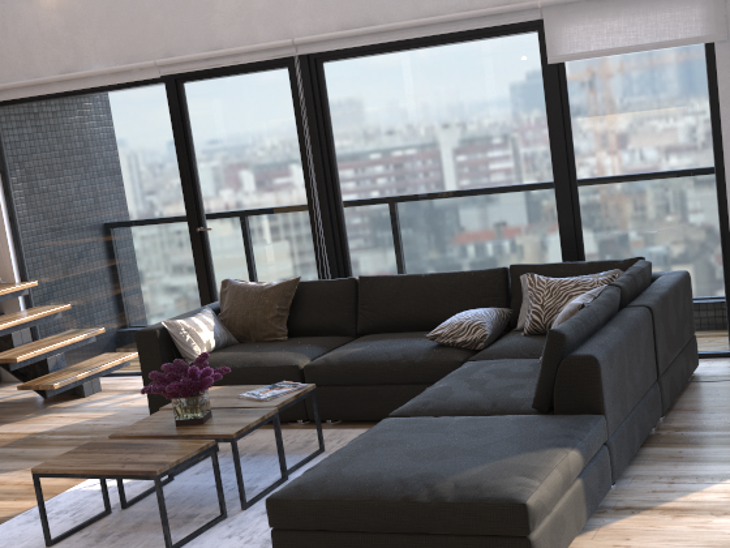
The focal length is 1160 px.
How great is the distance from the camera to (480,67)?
6934 mm

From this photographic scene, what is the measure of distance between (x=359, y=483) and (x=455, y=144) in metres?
3.45

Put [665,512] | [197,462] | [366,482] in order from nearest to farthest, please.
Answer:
[366,482] < [665,512] < [197,462]

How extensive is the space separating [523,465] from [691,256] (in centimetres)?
301

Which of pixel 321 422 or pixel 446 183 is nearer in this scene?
pixel 321 422

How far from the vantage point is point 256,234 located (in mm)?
7841

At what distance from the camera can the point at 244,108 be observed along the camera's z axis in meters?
7.71

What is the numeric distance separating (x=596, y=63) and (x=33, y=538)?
12.9 feet

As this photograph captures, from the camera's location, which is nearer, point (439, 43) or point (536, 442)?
point (536, 442)

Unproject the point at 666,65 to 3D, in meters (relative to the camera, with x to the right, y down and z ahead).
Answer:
(1.70, -1.18, 6.44)

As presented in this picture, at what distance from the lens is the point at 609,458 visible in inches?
180

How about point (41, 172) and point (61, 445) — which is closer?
point (61, 445)

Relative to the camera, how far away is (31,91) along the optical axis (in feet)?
27.3

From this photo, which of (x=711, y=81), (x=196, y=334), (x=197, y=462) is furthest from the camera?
(x=196, y=334)

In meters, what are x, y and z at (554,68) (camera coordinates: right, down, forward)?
(1.11, -1.20, 6.70)

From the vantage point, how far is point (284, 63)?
24.6 feet

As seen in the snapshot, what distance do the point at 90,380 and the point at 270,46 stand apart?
8.43 feet

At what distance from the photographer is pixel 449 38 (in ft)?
22.8

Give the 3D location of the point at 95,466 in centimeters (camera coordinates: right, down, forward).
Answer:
(-110, 79, 483)

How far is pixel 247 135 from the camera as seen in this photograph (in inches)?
305

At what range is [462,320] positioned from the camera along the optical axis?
6.14m

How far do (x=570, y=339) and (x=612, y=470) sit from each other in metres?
0.56

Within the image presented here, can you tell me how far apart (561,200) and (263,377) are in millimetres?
2033
